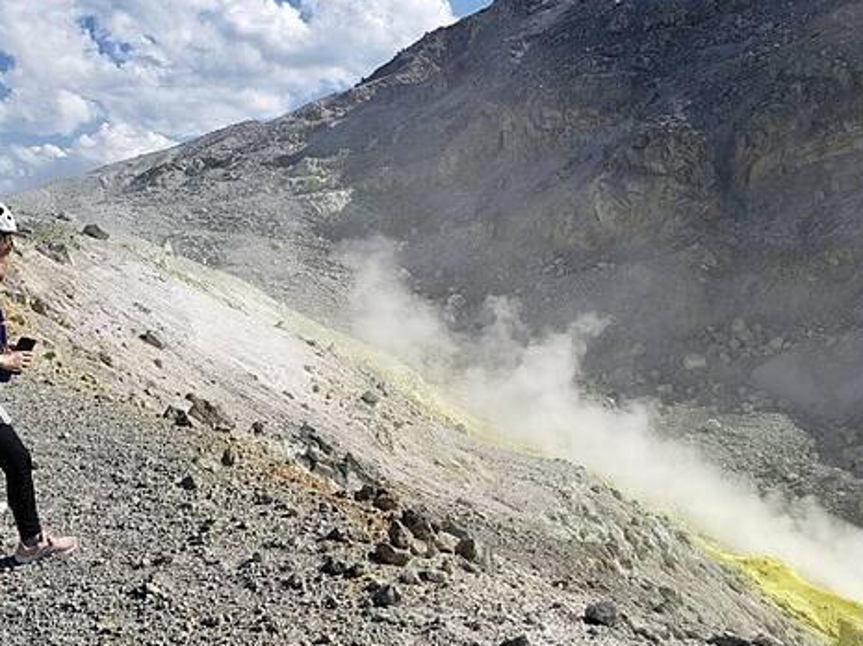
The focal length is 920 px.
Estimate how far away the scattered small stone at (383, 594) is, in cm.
691.4
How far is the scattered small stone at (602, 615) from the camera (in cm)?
791.0
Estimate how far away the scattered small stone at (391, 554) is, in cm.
768.0
